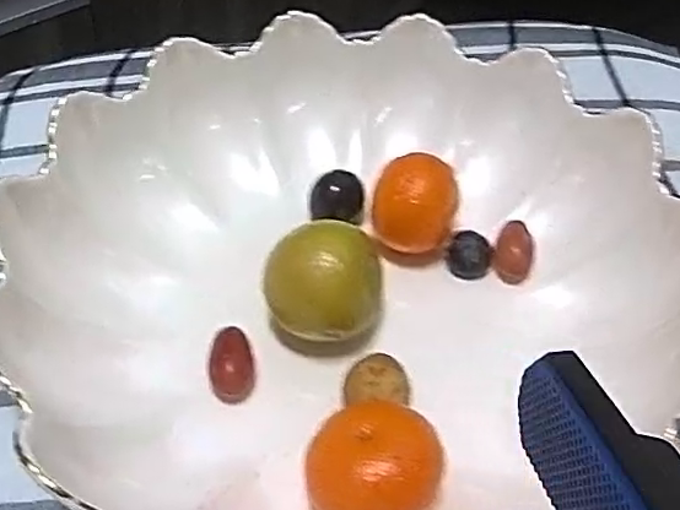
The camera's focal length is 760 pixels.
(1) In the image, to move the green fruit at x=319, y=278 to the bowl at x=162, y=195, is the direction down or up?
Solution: up
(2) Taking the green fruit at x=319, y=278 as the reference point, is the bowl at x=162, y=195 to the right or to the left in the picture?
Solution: left
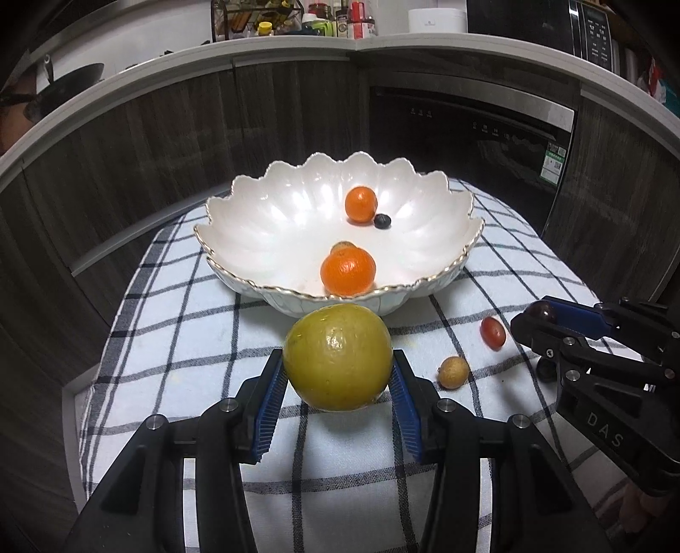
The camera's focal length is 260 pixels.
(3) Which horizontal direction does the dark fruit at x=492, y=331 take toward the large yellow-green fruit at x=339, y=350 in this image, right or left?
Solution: left
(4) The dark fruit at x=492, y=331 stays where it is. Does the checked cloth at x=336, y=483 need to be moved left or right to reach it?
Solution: right
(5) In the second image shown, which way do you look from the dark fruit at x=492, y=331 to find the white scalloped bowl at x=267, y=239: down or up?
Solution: up
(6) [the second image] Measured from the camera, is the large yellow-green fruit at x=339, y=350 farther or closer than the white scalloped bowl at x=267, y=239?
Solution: closer
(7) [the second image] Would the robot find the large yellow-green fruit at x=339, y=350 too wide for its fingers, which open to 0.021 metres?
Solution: yes
